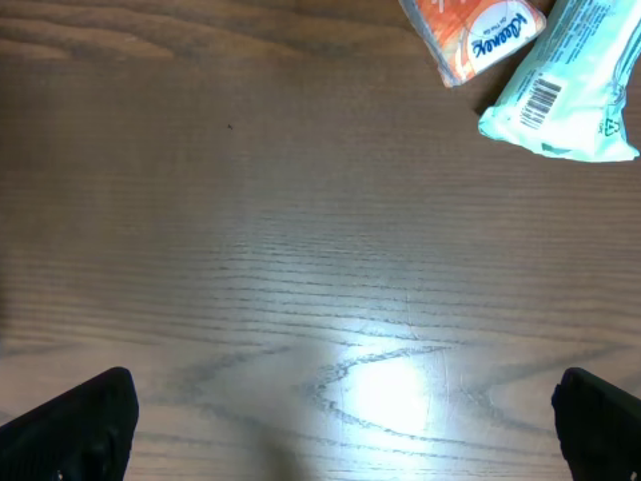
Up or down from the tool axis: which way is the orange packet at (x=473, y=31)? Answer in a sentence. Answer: For pointing at the orange packet at (x=473, y=31), the required vertical shift in the tool frame is up.
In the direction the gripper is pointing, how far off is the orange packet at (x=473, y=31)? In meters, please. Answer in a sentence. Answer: Counting only the direction the gripper points, the orange packet at (x=473, y=31) is ahead of the jaw tips by 0.160 m.
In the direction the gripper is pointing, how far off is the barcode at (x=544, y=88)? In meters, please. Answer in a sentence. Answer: Counting only the direction the gripper points, the barcode at (x=544, y=88) is ahead of the jaw tips by 0.157 m.
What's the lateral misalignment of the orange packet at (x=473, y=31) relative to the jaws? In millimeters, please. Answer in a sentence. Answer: The horizontal offset in the image from the tool tip to the orange packet at (x=473, y=31) is 64 mm to the right.
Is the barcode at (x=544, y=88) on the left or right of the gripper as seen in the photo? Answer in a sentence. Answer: Relative to my fingers, the barcode at (x=544, y=88) is on my right.
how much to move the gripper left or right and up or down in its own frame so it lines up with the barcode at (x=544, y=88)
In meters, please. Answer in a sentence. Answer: The alignment correction needed for the barcode at (x=544, y=88) in the tool frame is 0.102 m to the right and 0.046 m up.
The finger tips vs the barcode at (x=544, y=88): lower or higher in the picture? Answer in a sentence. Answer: The finger tips are lower in the picture.
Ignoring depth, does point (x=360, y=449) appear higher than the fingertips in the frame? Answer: No.
